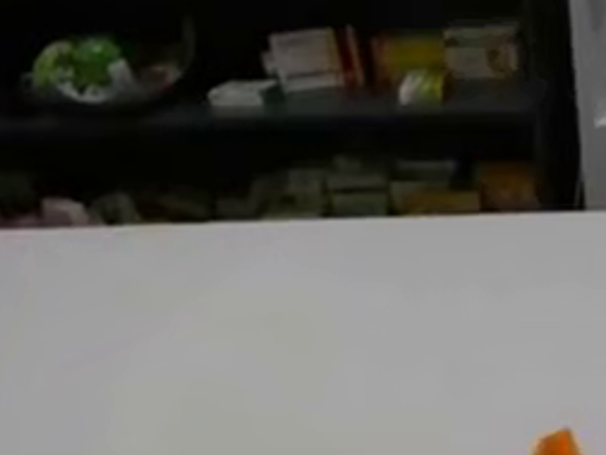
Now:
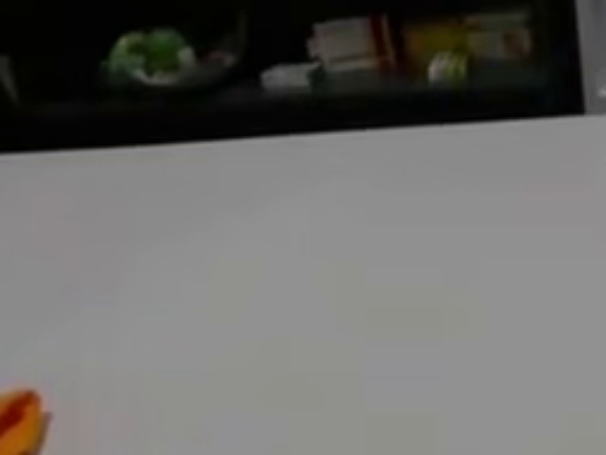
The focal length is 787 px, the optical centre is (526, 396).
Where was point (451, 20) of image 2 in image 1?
[428, 32]
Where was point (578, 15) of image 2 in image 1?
[573, 31]
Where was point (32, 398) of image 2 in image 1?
out of view
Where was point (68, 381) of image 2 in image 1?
out of view
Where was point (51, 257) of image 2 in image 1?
out of view
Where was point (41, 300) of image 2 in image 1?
out of view
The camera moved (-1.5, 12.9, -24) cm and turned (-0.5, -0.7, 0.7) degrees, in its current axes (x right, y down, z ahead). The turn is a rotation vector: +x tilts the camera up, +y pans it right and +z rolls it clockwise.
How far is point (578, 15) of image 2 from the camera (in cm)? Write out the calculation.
Same point in image 1: (573, 31)
Lens distortion: small
With the camera's turn undone = (573, 31) rotated by (0.5, 0.7, -0.7) degrees = (578, 22)
Parallax in y = 22 - 15 = 7 px, too small to triangulate
Depth ≈ 149.3 cm
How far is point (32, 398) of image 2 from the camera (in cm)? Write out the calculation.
Same point in image 1: out of view, so can't triangulate
Depth ≈ 42.3 cm
